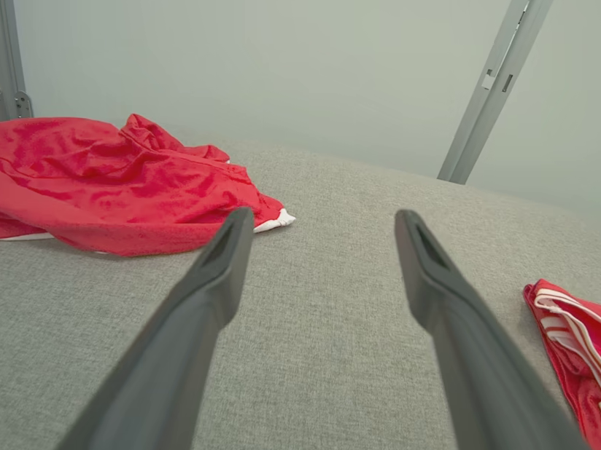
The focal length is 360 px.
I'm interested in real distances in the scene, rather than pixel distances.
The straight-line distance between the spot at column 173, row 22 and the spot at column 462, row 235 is 67.1 cm.
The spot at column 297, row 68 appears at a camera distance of 71.1 cm.
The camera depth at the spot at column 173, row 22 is 68.4 cm.
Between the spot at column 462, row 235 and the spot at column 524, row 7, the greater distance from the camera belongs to the spot at column 524, row 7.
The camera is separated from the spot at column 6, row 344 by 19.9 cm.
